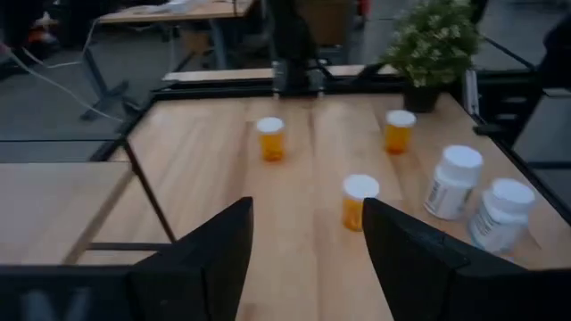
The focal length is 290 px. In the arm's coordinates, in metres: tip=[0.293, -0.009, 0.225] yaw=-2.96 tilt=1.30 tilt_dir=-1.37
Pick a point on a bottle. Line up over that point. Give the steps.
Bottle: at (459, 168)
Going straight down, the gripper lands: below the picture
Gap right in the picture ≈ 0.190 m
Gap up in the picture ≈ 0.202 m
Picture right, in the arm's axes = (cos(yaw), sin(yaw)) = (cos(-2.96), sin(-2.96)) = (-0.984, -0.181)
Picture up, in the arm's axes = (-sin(yaw), cos(yaw)) = (0.181, -0.984)
Move = gap right × picture right + gap up × picture up = 0.190 × (-0.984, -0.181) + 0.202 × (0.181, -0.984) = (-0.150, -0.233) m
Target = tip + move = (0.293, -0.009) + (-0.150, -0.233) = (0.143, -0.242) m
Length of the move = √((-0.150)² + (-0.233)²) = 0.277 m
Lined up to begin with (within 0.02 m)? 0.277 ≥ 0.02, so no
